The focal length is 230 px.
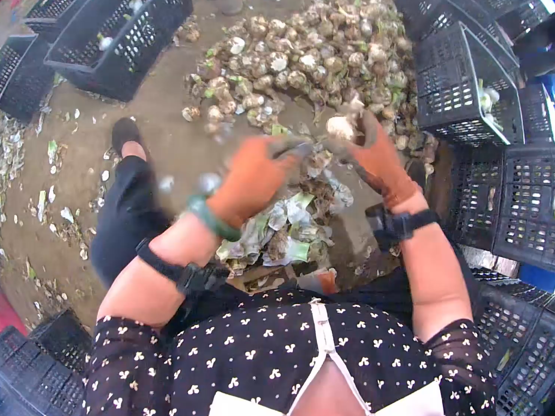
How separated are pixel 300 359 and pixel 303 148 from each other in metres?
0.22

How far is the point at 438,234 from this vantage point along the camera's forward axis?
0.806ft

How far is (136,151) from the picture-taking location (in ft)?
1.67

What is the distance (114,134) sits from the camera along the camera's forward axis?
539mm

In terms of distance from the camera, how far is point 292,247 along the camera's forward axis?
0.60 m

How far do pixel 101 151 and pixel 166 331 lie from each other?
613 millimetres

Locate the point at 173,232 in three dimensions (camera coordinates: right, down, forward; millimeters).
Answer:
(-109, 27, 222)

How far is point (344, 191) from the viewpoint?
0.65m

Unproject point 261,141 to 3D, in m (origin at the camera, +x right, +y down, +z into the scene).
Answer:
(-0.018, -0.073, 0.244)

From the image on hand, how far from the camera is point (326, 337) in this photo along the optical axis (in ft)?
0.61

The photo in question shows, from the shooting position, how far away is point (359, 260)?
686mm

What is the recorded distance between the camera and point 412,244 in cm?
26.0

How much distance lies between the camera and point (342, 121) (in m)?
0.29

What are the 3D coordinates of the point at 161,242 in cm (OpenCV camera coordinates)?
(-12.2, 3.7, 21.8)

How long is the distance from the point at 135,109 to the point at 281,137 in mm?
570
